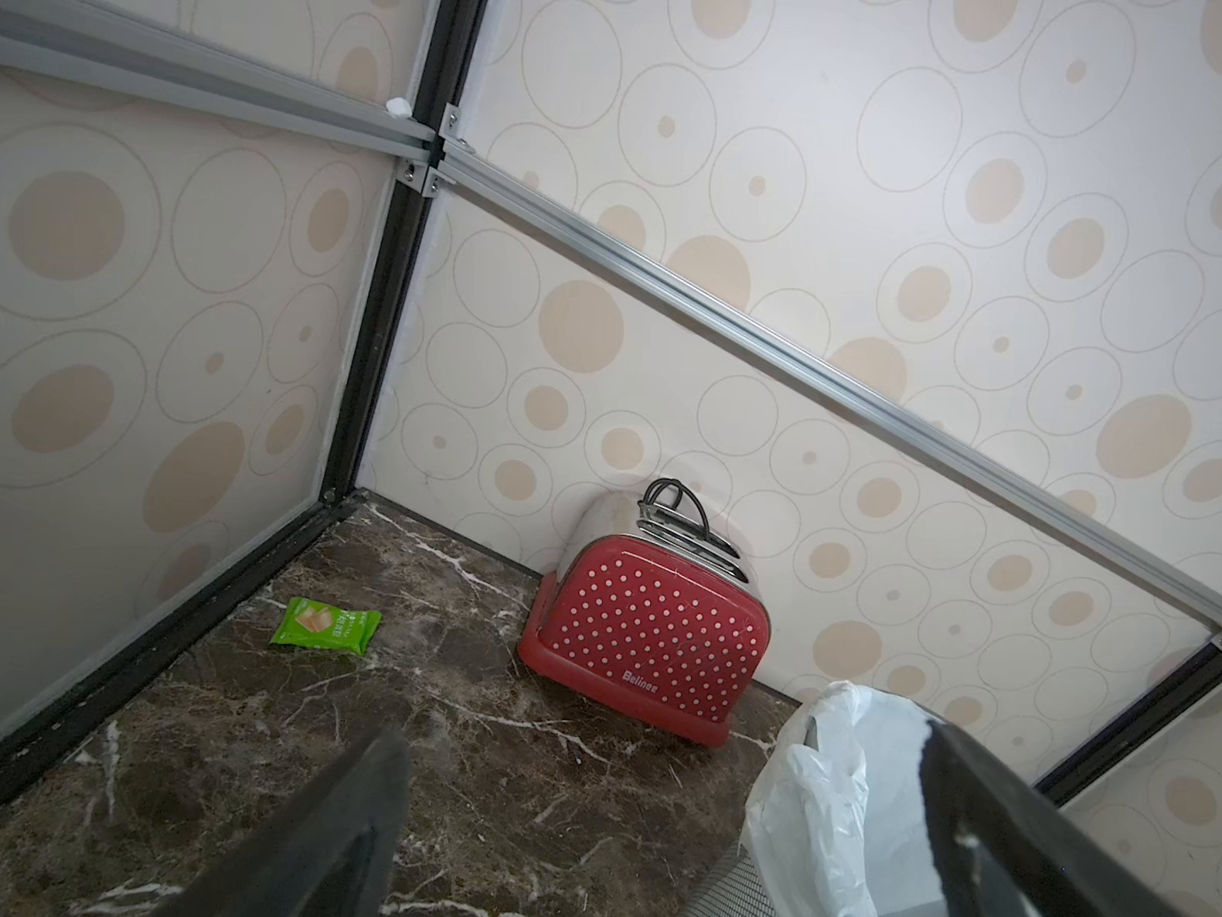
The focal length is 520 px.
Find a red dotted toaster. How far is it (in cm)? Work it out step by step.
Pixel: (649, 626)
Opposite edges: (561, 558), (766, 646)
Size in the image = sqrt((766 - 561)**2 + (646 - 558)**2) = 223 px
Actual size ~ 25.2 cm
Depth = focal length * actual size / size in the image = 520 * 25.2 / 223 = 58.8 cm
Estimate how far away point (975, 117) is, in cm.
53.3
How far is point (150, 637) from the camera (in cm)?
47.7
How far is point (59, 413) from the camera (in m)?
0.323
